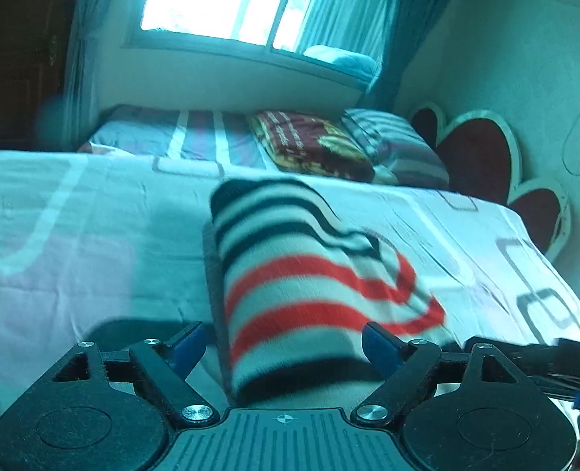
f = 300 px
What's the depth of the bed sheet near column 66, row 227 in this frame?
Roughly 0.25 m from the viewpoint.
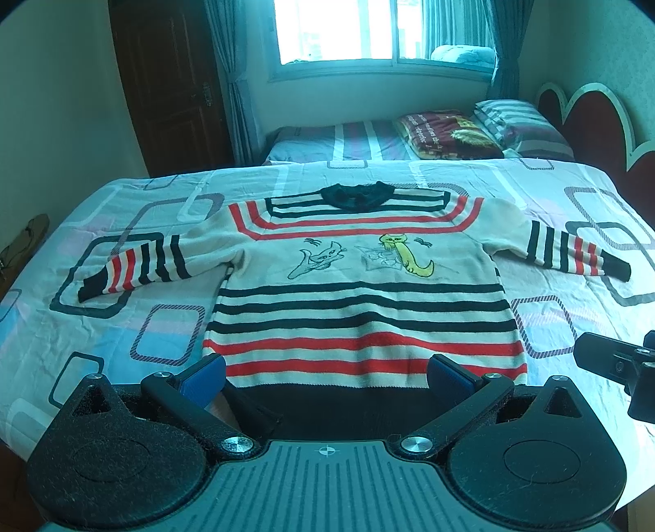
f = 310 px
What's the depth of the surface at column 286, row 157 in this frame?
Roughly 1.57 m from the viewpoint.
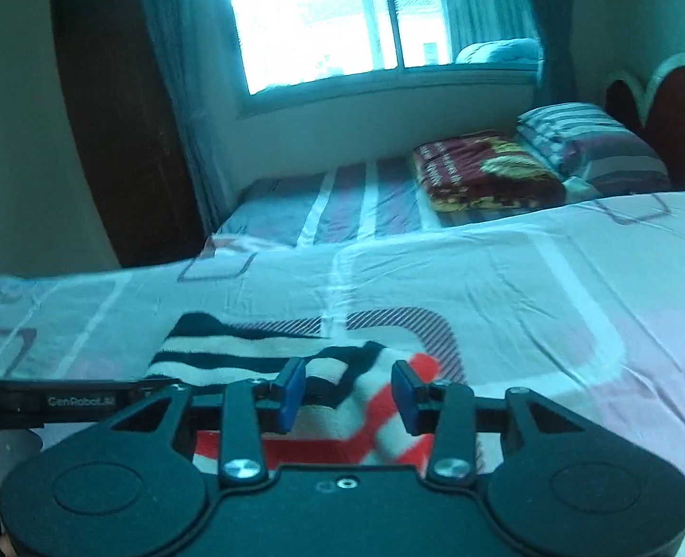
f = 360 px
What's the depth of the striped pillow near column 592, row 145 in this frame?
Roughly 0.98 m from the viewpoint.
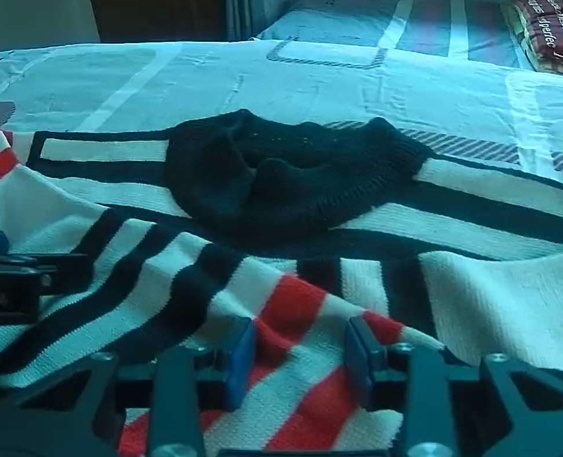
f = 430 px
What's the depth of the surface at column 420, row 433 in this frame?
Roughly 0.06 m from the viewpoint.
